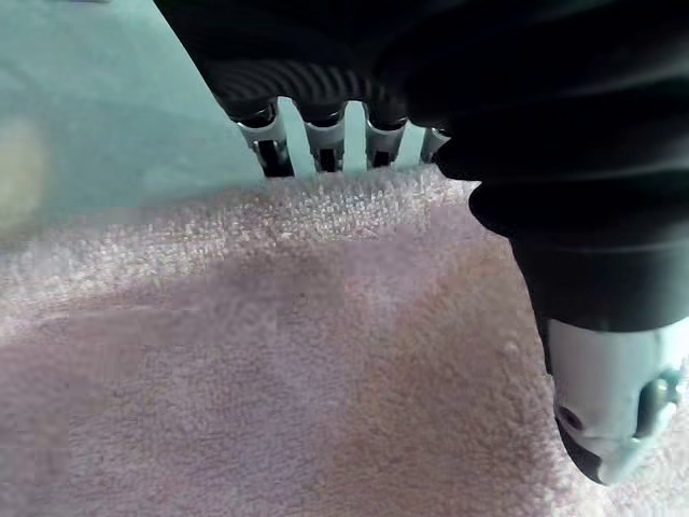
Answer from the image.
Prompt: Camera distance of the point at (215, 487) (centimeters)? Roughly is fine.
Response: 11 centimeters

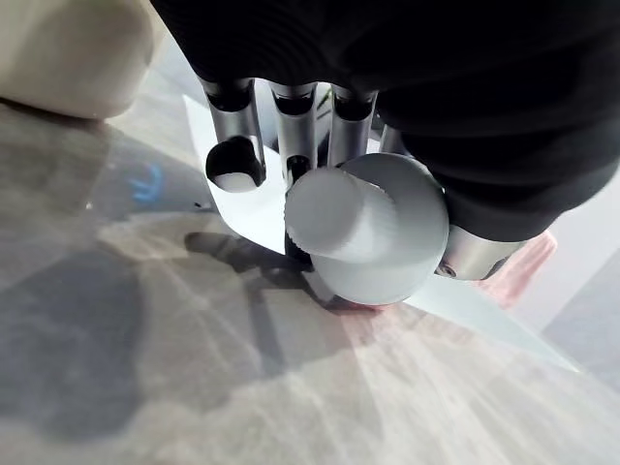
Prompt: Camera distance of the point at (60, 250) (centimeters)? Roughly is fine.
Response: 5 centimeters

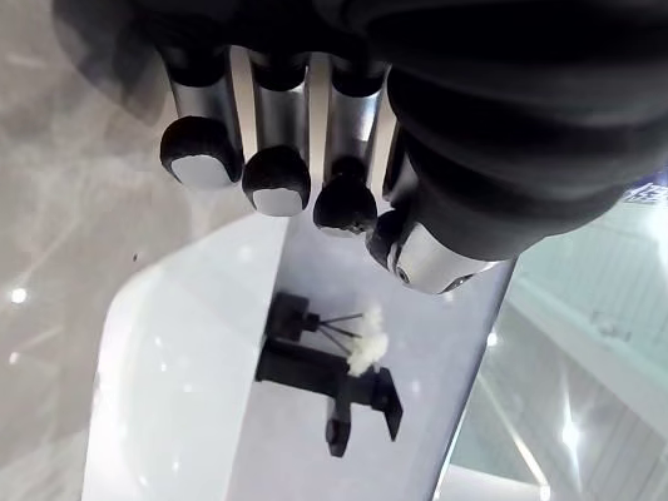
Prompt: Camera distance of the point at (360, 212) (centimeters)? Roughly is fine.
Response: 11 centimeters

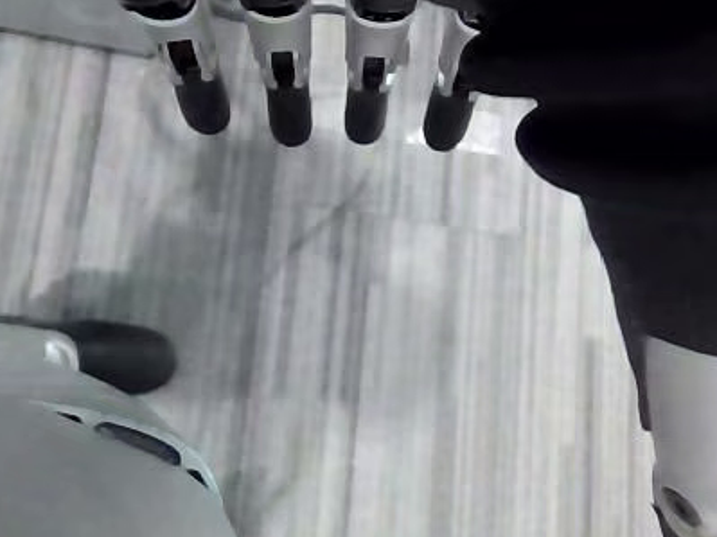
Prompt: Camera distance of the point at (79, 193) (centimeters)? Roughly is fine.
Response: 54 centimeters

